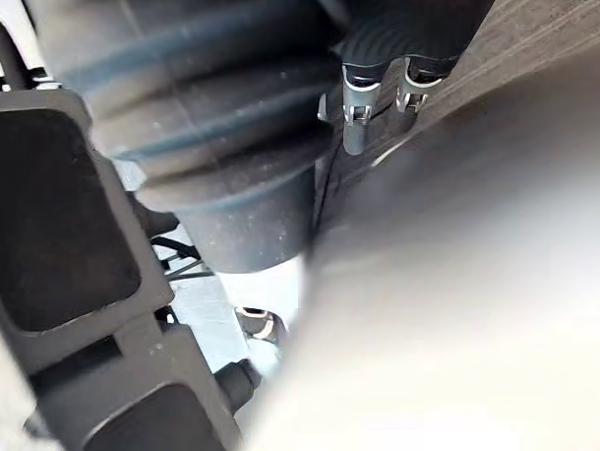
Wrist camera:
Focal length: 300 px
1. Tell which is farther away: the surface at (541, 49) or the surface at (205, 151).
surface at (541, 49)
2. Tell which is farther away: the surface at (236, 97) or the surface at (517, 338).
surface at (517, 338)
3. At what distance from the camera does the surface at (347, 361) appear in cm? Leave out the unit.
8.9
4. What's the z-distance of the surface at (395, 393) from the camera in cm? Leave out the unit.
7.9
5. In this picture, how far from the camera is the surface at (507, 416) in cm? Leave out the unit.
6.9
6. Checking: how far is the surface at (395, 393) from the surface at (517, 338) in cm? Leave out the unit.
3.5
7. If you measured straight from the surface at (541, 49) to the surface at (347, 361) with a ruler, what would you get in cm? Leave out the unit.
65.5
